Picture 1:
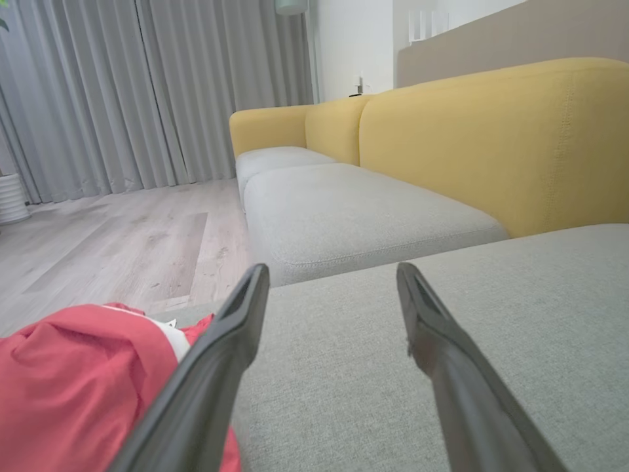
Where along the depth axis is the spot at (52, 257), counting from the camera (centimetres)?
175
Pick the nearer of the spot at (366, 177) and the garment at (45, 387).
garment at (45, 387)
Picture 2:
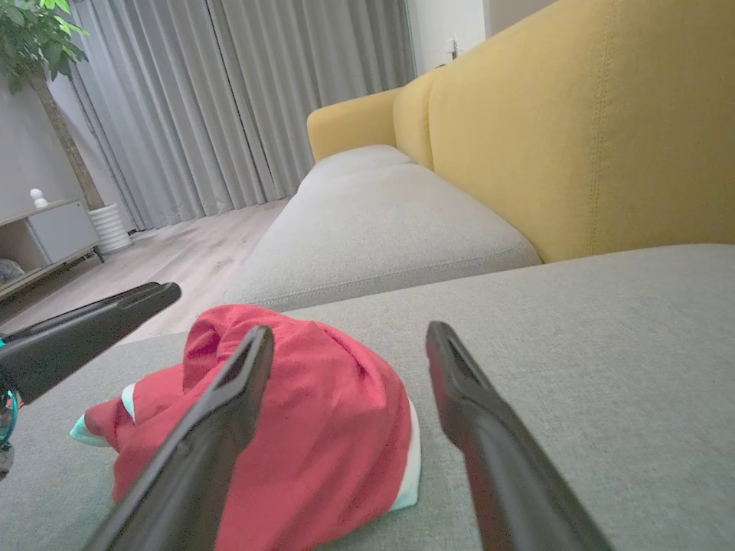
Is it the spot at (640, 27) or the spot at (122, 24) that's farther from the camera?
spot at (122, 24)
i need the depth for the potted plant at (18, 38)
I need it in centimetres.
242
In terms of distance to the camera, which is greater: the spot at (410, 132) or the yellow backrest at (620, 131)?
spot at (410, 132)
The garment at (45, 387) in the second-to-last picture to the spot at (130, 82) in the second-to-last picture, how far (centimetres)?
367
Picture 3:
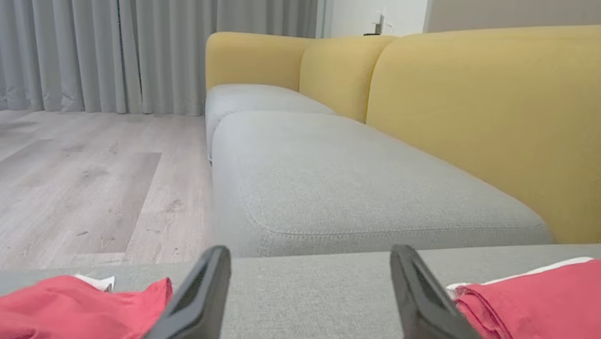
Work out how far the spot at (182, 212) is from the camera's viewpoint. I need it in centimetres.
148
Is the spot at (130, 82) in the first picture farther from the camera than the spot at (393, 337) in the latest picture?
yes
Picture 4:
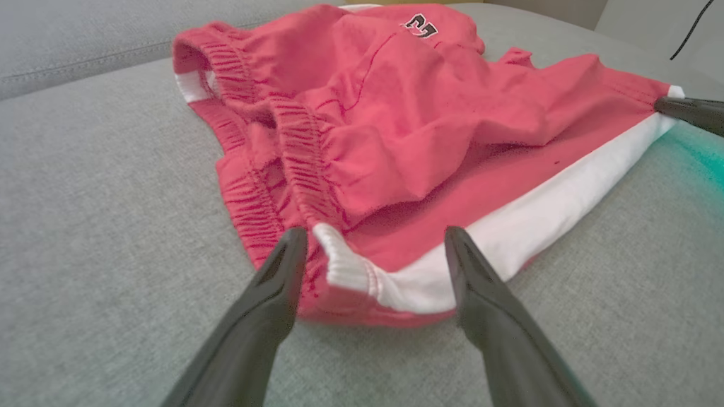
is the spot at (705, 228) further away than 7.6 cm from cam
yes
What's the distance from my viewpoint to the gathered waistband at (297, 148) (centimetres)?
14
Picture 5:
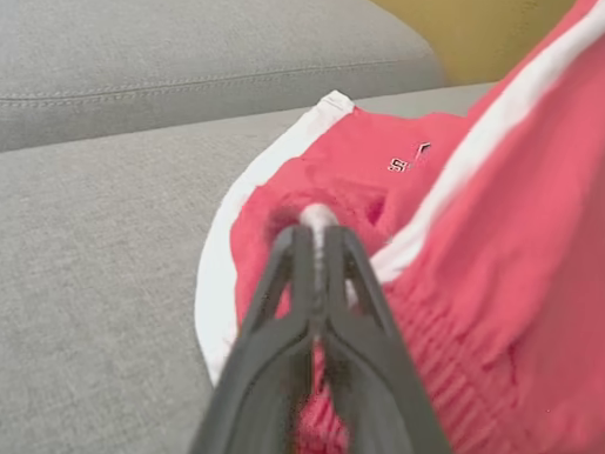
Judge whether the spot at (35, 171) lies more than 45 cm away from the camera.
no
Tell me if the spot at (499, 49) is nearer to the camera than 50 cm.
no
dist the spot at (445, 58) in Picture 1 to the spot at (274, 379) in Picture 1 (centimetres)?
155
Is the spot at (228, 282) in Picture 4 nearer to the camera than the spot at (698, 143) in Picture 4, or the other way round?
spot at (228, 282) in Picture 4
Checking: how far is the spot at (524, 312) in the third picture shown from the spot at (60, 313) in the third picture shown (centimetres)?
30
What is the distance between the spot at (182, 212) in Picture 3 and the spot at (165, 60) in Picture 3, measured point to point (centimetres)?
232
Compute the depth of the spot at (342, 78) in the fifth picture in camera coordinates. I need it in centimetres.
60
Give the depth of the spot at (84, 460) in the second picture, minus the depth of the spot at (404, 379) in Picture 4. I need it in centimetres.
15
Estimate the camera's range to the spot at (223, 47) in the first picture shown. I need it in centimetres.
322
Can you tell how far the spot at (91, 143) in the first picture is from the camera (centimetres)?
318
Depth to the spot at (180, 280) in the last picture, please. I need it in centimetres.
24
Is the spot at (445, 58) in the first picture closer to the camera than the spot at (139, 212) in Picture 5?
no
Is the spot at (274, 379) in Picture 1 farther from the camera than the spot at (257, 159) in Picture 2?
no
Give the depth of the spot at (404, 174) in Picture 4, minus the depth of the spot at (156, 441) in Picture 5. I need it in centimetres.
-3
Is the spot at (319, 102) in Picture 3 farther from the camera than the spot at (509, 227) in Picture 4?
yes
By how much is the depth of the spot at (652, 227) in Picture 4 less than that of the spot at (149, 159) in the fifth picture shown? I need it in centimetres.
14
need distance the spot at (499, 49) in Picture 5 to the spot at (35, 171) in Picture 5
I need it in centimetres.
58
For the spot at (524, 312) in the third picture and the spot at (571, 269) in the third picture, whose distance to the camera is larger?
spot at (571, 269) in the third picture
